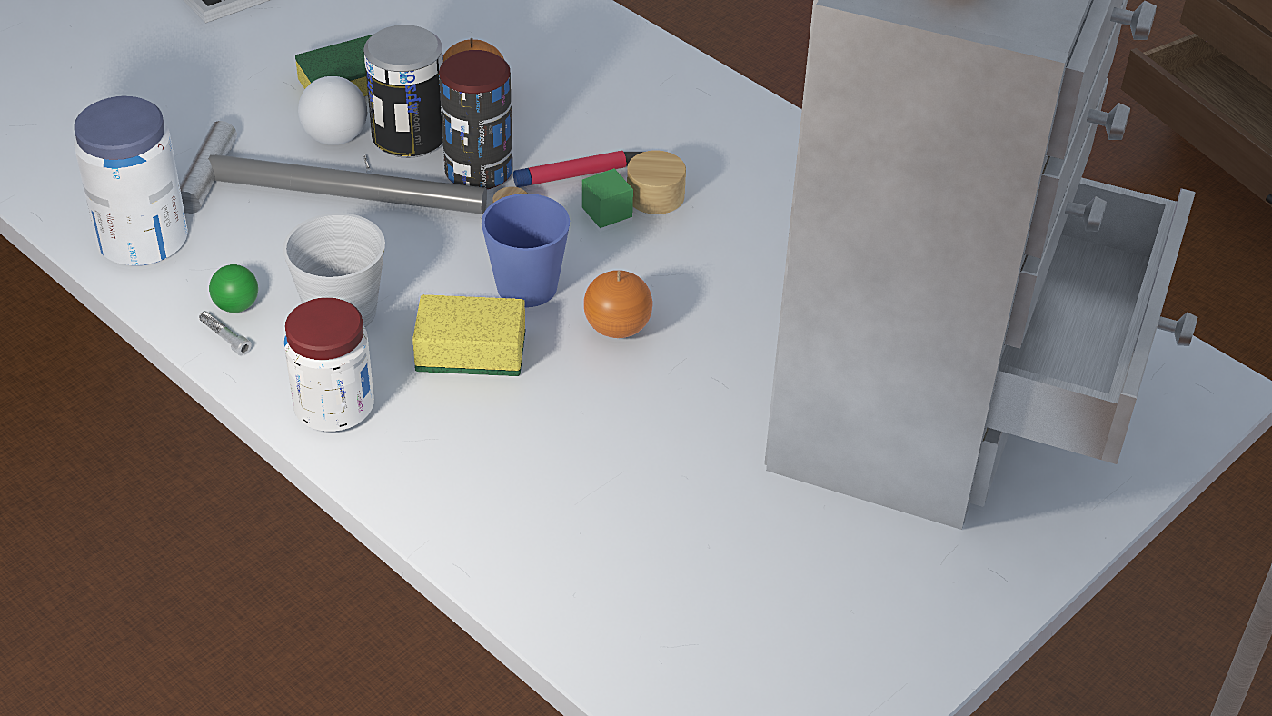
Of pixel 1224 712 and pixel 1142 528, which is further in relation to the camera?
pixel 1224 712

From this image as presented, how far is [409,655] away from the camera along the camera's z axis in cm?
229.2

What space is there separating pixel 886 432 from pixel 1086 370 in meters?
0.172

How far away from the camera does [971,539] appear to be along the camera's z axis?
151.1cm

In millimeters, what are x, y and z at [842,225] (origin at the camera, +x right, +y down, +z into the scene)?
(148, -95, 1357)

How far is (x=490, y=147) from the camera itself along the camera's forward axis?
177.3cm

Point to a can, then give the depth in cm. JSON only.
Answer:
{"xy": [404, 90], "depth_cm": 178.2}

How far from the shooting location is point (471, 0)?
2041 millimetres

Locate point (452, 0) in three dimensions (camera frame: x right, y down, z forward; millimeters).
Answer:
(-198, -386, 2041)

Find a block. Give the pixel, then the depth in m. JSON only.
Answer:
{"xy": [607, 198], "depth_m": 1.753}

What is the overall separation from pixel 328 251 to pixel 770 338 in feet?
1.313

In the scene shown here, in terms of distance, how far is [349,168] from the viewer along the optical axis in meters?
1.829

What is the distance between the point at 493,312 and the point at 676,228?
0.762 feet

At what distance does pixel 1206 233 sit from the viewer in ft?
9.516

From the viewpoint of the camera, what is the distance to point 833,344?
143.7 centimetres

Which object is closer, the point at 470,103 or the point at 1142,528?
the point at 1142,528

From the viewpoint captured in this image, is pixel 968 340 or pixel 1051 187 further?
pixel 968 340

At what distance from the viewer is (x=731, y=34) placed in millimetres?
3250

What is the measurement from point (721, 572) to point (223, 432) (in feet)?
4.074
